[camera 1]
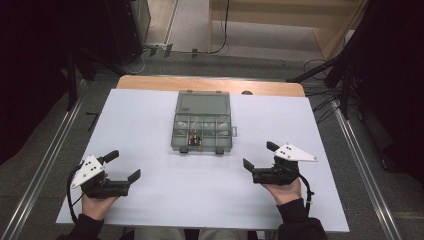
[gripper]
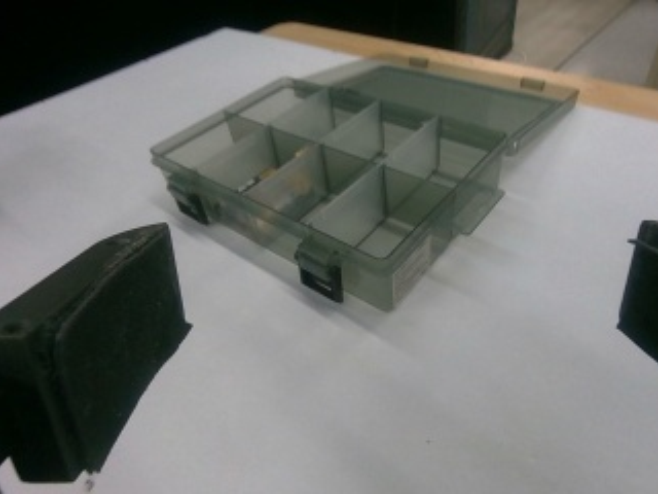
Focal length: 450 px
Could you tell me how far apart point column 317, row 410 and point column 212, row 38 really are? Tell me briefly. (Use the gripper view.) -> 54.7cm
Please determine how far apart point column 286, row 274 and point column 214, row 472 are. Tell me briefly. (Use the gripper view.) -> Just about 10.9cm.
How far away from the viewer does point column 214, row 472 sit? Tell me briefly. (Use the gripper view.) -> Depth: 18.5cm.
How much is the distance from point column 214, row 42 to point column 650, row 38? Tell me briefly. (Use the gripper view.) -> Roughly 239.7cm in a straight line.
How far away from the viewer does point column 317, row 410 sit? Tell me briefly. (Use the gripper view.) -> 19.7cm, roughly.
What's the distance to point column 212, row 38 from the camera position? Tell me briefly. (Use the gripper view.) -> Estimated at 59.6cm.
